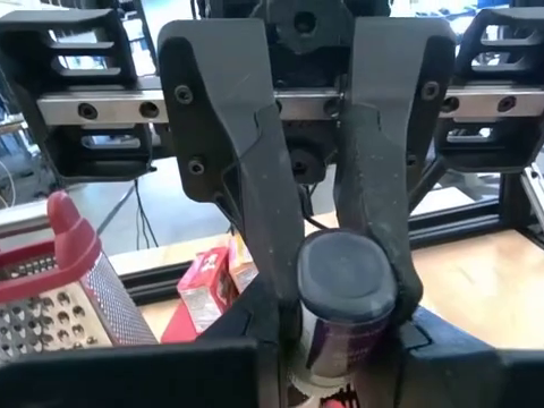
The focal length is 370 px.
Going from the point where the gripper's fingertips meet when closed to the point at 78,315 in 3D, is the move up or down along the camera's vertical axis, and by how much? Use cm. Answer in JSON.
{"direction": "down", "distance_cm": 7.9}

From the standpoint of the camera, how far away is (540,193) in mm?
493

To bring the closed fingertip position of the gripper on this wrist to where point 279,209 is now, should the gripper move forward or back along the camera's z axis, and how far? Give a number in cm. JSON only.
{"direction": "back", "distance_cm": 3.4}

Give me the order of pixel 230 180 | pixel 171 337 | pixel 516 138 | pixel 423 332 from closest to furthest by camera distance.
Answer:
pixel 423 332 < pixel 230 180 < pixel 516 138 < pixel 171 337

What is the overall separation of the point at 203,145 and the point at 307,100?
0.038 m

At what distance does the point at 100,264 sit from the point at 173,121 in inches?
11.30

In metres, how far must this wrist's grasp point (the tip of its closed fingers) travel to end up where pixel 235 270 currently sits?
0.281

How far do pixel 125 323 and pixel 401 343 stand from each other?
36.3 cm

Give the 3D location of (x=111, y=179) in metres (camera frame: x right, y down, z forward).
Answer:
(-0.063, -0.010, 0.145)

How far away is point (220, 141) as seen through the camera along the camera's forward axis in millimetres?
115

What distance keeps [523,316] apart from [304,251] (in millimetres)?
450

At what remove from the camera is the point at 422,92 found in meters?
0.108

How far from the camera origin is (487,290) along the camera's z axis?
44.8 centimetres

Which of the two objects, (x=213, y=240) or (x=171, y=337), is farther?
(x=213, y=240)

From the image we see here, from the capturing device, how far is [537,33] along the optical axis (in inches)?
4.85

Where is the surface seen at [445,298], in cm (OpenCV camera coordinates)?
(21.8, 11.8, 45.0)

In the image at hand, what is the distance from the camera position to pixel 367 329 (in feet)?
0.202

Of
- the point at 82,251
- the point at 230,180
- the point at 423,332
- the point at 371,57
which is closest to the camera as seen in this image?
the point at 423,332

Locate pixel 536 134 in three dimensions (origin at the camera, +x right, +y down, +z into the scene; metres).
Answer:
(0.099, -0.026, 0.134)

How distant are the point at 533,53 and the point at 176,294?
531 millimetres

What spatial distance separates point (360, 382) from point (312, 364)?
0.015 m

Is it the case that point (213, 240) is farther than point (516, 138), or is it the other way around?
point (213, 240)

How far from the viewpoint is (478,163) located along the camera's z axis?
14.5 centimetres

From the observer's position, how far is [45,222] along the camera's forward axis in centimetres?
31.6

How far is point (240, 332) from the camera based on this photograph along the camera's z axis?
0.064 meters

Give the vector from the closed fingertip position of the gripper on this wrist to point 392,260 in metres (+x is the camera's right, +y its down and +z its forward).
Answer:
(0.009, -0.010, -0.042)

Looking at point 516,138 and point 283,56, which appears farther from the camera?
point 516,138
